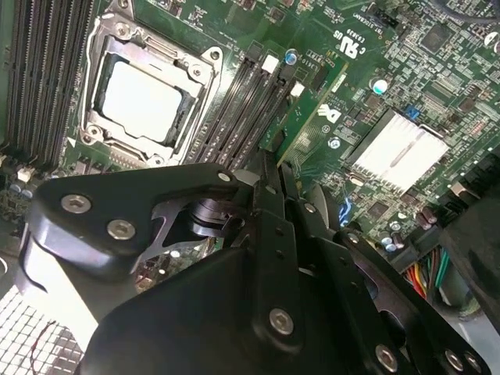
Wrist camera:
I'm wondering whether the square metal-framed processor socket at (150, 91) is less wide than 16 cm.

Yes.

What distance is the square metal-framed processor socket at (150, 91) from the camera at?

187 mm.

